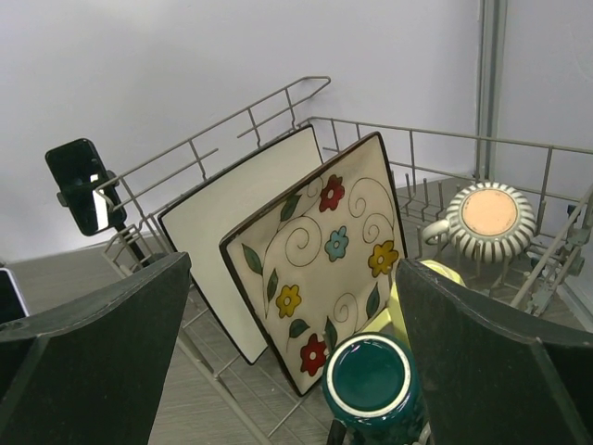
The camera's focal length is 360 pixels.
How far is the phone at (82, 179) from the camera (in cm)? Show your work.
Actual size ≈ 14.4 cm
Endpoints: (66, 145), (105, 229)
Apparent size = √((105 - 66)² + (229 - 145)²) = 93 px
Depth = focal length · actual size / apparent size = 360 · 14.4 / 93 = 55.7 cm
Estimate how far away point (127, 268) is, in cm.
74.3
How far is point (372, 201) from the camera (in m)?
0.40
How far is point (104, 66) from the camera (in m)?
0.66
